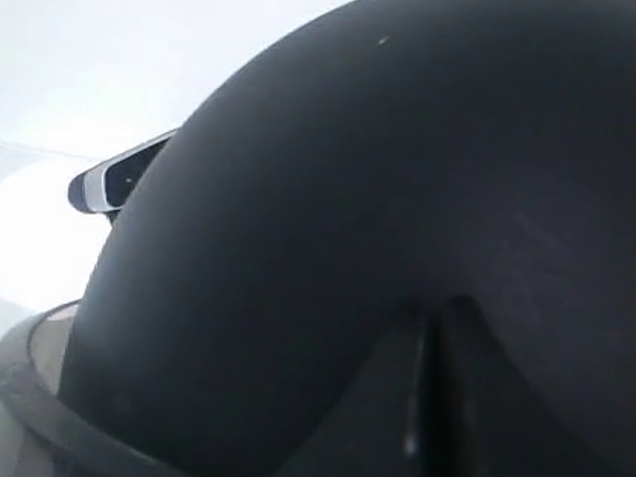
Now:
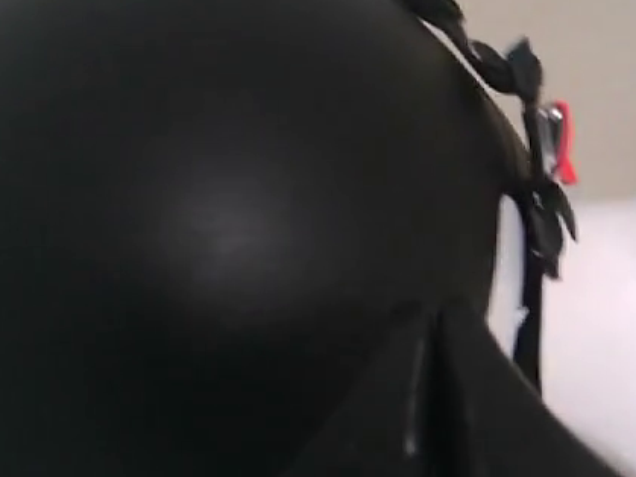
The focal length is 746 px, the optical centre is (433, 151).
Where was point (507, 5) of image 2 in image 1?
out of view
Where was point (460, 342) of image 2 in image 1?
on the gripper
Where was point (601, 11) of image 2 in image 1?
out of view
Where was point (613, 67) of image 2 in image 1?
out of view
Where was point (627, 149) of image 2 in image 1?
out of view
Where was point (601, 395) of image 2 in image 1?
out of view
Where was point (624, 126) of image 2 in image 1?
out of view
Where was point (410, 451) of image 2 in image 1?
on the gripper
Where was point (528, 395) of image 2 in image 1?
on the gripper
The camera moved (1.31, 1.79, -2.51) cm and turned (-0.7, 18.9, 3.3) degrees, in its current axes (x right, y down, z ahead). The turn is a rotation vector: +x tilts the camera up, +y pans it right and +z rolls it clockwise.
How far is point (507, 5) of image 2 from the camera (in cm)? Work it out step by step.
Same point in image 1: out of view, so can't triangulate
Estimated depth ≈ 61.8 cm
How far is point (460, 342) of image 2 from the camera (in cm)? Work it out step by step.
Same point in image 1: it moves with the camera, so can't triangulate
Estimated depth ≈ 9.9 cm
